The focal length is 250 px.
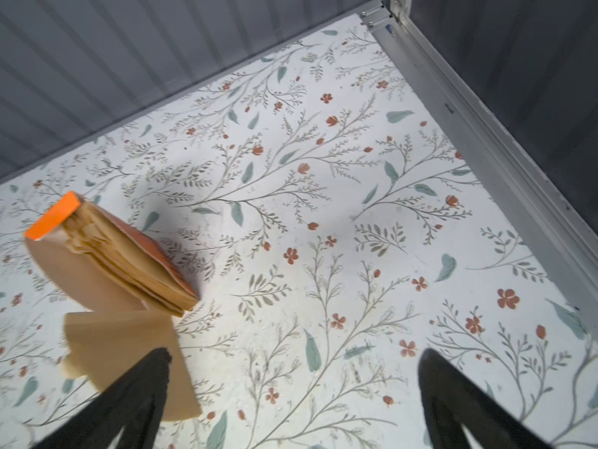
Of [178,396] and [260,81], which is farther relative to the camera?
[260,81]

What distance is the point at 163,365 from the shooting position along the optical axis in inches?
3.47

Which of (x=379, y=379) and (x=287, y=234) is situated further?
(x=287, y=234)

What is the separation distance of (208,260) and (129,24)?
0.351m

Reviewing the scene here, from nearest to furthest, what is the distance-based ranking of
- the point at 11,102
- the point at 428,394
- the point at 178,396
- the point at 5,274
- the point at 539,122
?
the point at 428,394, the point at 178,396, the point at 539,122, the point at 5,274, the point at 11,102

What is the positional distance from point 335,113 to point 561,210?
25.8 centimetres

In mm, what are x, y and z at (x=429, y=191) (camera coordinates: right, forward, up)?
(138, 268, 33)

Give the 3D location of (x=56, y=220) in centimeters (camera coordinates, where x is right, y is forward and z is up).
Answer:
(-21.8, 22.2, 0.3)

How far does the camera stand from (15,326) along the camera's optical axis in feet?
1.094

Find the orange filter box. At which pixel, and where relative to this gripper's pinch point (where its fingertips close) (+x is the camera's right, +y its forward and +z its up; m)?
(64, 211), offset (-0.211, 0.130, 0.060)

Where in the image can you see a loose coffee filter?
(111,350)

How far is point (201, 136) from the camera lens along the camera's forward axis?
0.379 m

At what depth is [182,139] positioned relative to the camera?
38.6 cm

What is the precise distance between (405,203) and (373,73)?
18.9 cm

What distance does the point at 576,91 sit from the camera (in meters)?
0.224

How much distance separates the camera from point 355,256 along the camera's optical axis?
0.861 feet

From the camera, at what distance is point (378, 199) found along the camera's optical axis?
0.914 ft

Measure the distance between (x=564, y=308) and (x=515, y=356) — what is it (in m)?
0.055

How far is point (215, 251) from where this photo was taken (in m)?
0.301
